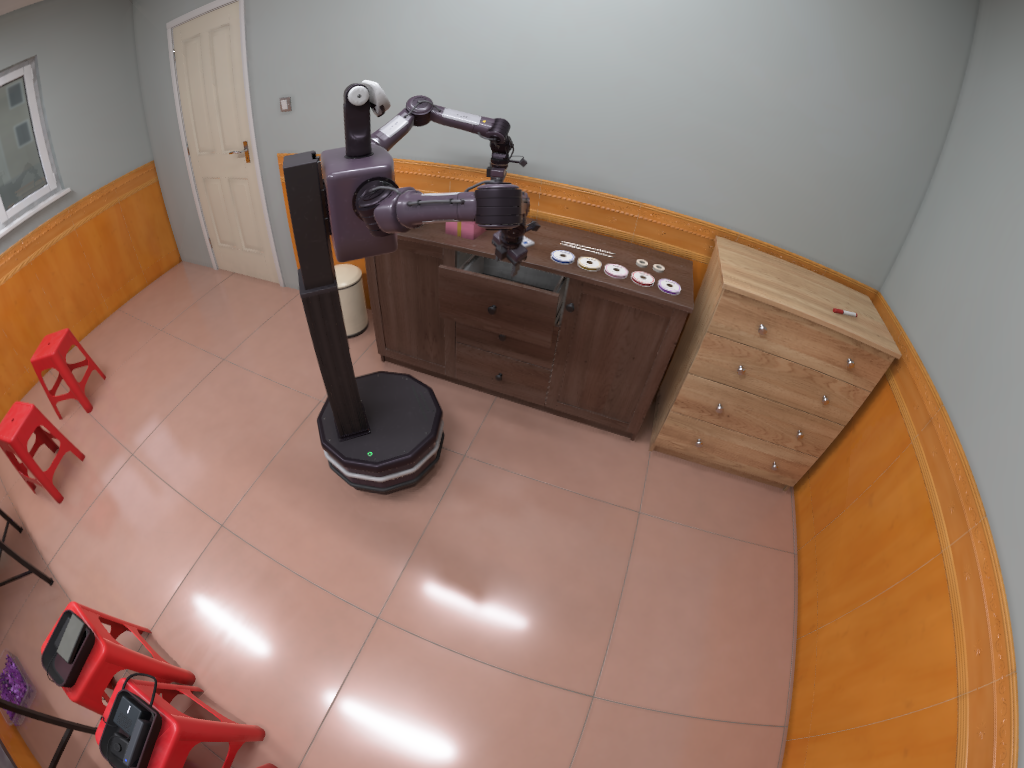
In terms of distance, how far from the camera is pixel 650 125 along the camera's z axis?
4.694 ft

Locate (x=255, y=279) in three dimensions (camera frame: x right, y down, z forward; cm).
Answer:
(-193.8, -78.9, 282.5)

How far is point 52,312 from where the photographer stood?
1.876m

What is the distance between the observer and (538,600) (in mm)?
1451

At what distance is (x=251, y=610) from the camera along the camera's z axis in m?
1.270

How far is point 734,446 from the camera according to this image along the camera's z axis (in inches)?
69.31

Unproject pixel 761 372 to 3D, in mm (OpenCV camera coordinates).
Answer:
(957, -44, 1478)

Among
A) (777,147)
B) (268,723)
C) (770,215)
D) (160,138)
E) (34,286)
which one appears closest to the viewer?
(268,723)

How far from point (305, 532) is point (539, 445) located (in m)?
1.094

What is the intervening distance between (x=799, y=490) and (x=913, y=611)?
1.071 meters

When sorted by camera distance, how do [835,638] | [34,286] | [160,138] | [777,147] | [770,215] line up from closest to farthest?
[835,638], [777,147], [770,215], [34,286], [160,138]

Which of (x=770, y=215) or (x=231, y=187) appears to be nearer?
(x=770, y=215)

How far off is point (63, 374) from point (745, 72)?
144.15 inches

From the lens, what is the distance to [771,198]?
56.20 inches

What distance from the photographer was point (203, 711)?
3.093ft

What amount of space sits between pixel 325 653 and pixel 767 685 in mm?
1645

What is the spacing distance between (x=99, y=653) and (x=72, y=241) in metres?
2.999

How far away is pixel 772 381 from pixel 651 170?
96.8cm

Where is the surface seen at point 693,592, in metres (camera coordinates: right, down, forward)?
(0.720, 0.828, 1.485)

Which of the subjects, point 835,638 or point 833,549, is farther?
point 833,549

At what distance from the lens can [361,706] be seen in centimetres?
110.1

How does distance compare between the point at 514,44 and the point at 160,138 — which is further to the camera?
the point at 160,138

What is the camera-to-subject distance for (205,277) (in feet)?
9.301
